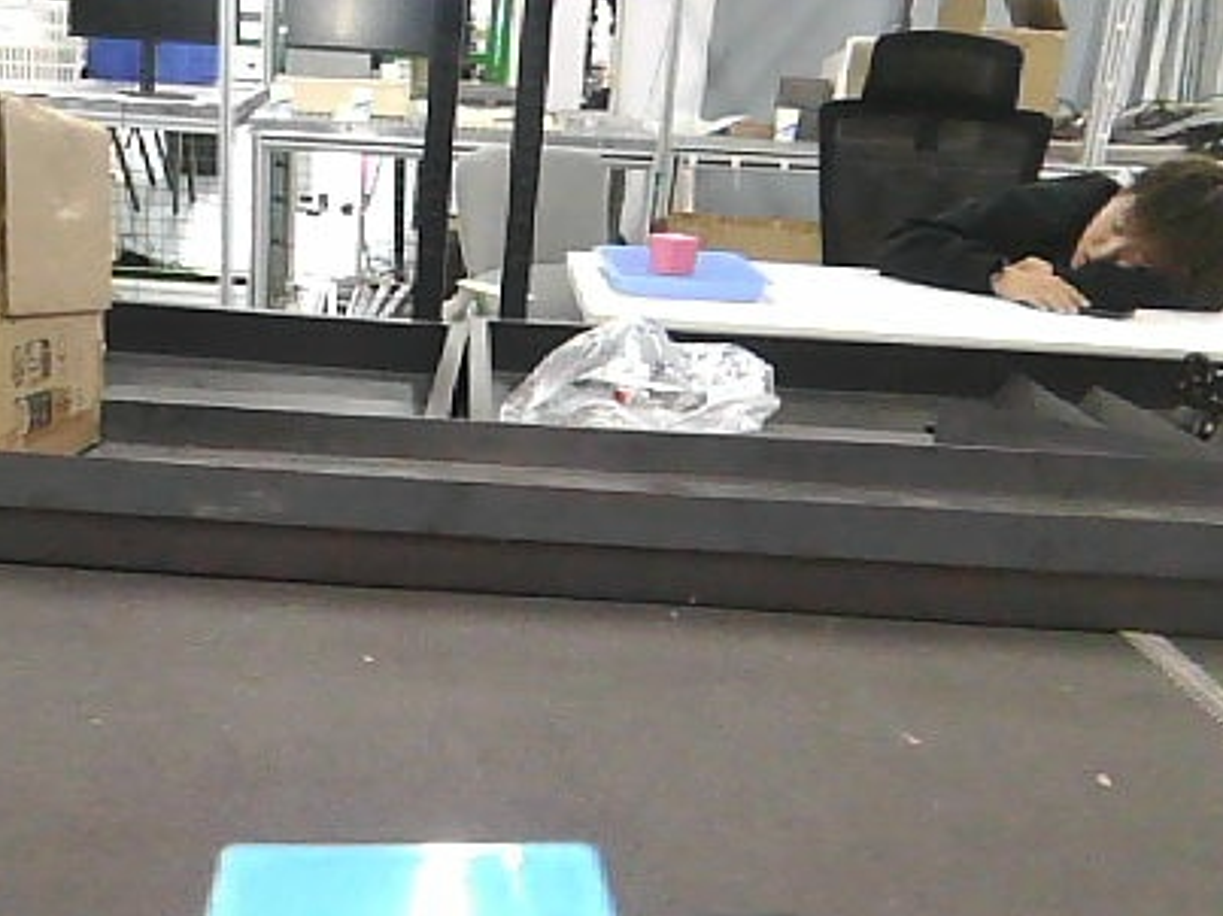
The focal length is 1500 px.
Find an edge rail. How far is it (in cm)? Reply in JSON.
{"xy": [647, 529], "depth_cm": 91.4}
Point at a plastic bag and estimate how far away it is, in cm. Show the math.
Pixel: (647, 383)
Edge pixels: (531, 371), (773, 380)
Apparent size = √((773 − 531)² + (380 − 371)²) = 242 px
True size ≈ 25.3 cm
Distance from the camera = focal length × true size ÷ apparent size = 1500 × 25.3 ÷ 242 = 156.8 cm
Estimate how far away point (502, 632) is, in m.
0.888
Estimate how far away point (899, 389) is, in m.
1.823
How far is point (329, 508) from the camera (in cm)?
92.1
